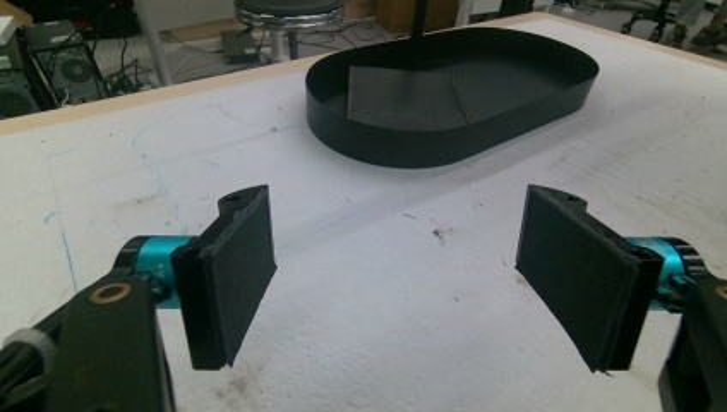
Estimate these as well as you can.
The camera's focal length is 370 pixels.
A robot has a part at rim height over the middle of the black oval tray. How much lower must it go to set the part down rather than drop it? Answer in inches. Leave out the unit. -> 1
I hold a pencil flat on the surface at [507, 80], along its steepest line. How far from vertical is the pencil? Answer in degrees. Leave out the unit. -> 90
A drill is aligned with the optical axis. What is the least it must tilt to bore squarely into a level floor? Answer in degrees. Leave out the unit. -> 49
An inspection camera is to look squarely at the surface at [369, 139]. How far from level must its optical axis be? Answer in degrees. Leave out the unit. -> 2
